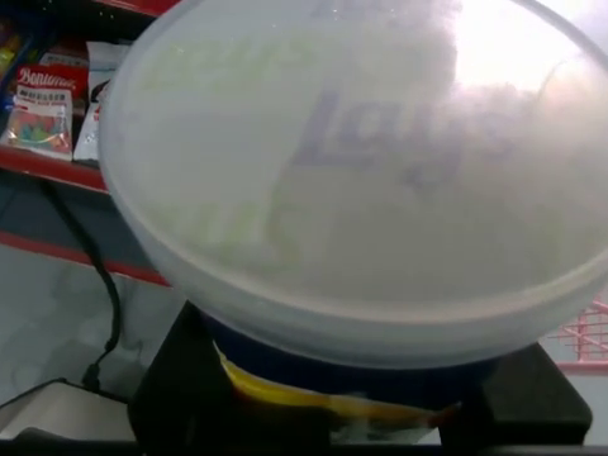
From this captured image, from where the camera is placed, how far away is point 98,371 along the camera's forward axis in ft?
3.453

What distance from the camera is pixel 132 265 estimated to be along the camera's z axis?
3.495 feet

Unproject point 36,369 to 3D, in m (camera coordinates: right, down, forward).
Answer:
(-0.677, 0.358, 1.046)

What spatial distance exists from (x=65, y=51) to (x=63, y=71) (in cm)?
7.7

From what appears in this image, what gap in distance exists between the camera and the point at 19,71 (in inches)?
29.41

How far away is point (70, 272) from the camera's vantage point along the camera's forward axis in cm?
112.4

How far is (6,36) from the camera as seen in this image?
773 millimetres

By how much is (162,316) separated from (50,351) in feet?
0.952

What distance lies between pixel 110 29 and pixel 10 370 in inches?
33.80

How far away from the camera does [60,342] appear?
1070 mm

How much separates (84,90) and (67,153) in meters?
0.119

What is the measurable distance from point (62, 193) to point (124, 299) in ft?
1.083

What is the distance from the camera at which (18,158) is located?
28.55 inches

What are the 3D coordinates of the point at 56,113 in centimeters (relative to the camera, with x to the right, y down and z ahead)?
(-43.1, -19.9, 72.1)

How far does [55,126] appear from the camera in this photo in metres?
0.720

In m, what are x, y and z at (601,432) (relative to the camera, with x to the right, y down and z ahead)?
(0.800, 0.551, 1.129)

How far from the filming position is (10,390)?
1.021 meters
